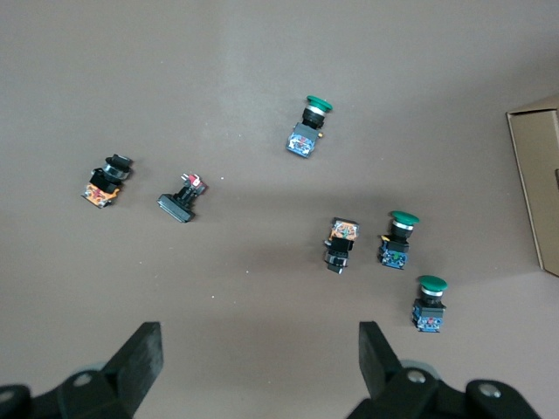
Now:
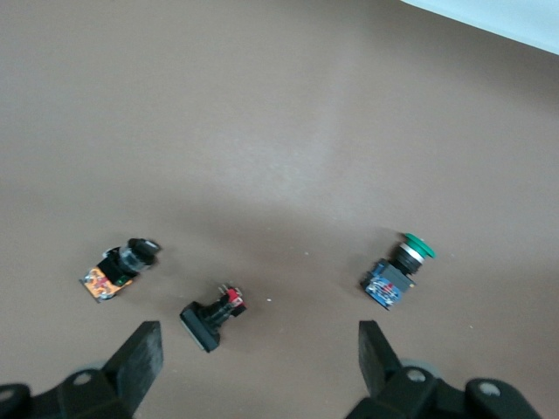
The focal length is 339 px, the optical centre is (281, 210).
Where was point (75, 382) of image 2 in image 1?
on the gripper
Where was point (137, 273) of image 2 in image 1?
[121, 182]
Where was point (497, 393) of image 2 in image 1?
on the gripper
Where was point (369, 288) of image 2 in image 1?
[289, 146]
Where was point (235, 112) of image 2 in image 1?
[154, 40]
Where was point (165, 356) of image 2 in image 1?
[161, 239]
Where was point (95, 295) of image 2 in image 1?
[96, 203]
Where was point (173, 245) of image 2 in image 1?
[141, 157]
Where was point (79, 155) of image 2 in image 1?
[52, 108]
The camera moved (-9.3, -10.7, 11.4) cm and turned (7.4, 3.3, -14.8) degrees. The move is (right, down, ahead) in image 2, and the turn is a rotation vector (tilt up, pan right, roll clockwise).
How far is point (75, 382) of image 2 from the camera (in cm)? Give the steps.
Same point in image 1: it moves with the camera, so can't triangulate
Depth ≈ 10.4 cm
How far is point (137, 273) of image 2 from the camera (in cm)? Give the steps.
Same point in image 1: (121, 182)
Lens distortion: small
With the camera's turn undone = (121, 182) rotated by (-7.4, -3.3, 14.8) degrees = (106, 182)
Shift in y = 182 − 273 = -91 px
Pixels from centre = 182 − 210 = -28 px
Depth = (focal length × move down − pixels from centre × move ahead) ÷ shift = (339 × (-10.7) − (-28) × 11.4) ÷ (-91) = (-3627.3 − (-319.2)) ÷ (-91) = -3308.1 ÷ (-91) = 36.4 cm
